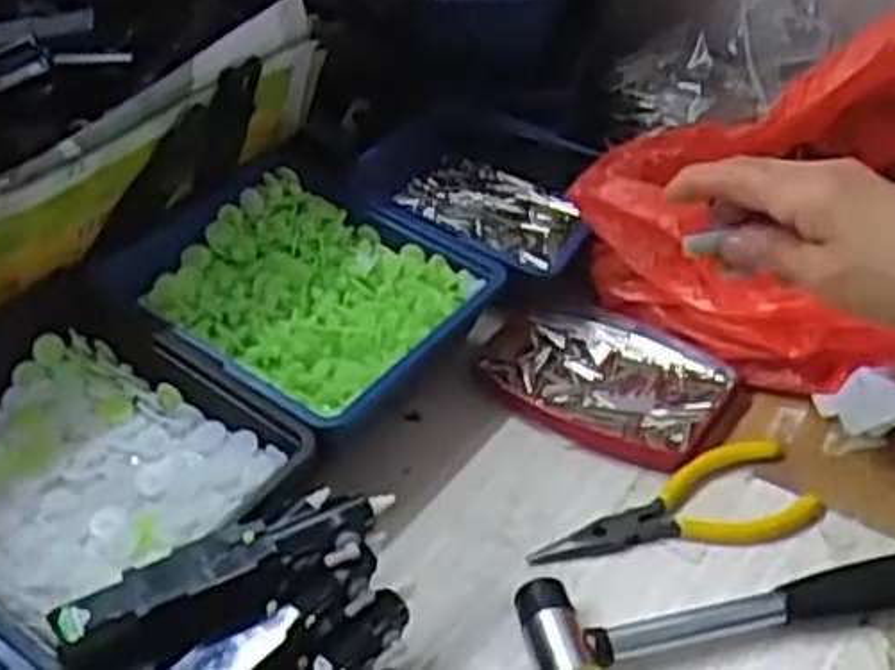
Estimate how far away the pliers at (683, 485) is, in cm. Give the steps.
Edges: (531, 553), (811, 524)
Physical span parallel to the image plane ≈ 12.4 cm
Apparent span = √((811 - 531)² + (553 - 524)²) = 281 px
Focal length ≈ 1070 px
Distance = focal length · physical span / apparent span = 1070 · 12.4 / 281 = 47.2 cm
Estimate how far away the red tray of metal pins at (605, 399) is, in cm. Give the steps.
Edges: (493, 333), (714, 431)
Physical span parallel to the image plane ≈ 12.3 cm
Apparent span = √((714 - 493)² + (431 - 333)²) = 242 px
Distance = focal length · physical span / apparent span = 1070 · 12.3 / 242 = 54.4 cm
